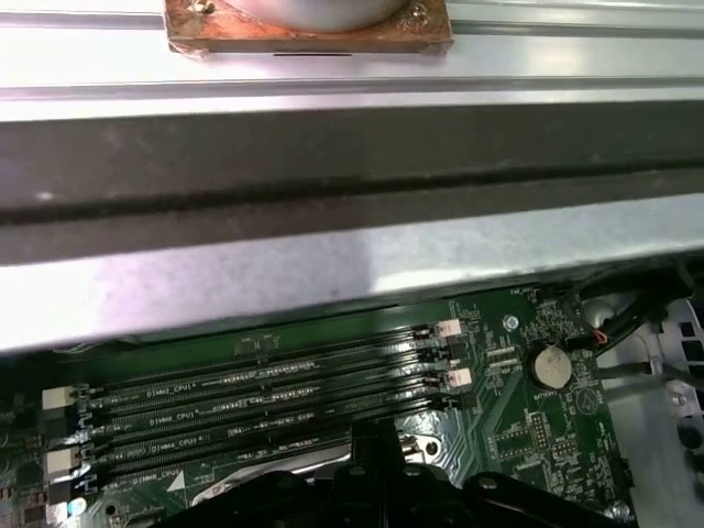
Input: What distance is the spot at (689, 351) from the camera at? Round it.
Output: around 23 cm
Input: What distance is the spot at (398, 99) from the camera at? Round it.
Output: around 25 cm
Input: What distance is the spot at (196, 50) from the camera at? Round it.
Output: around 22 cm
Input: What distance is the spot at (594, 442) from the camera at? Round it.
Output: around 21 cm
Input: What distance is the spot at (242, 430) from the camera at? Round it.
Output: around 17 cm
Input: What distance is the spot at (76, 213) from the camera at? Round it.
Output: around 3 cm
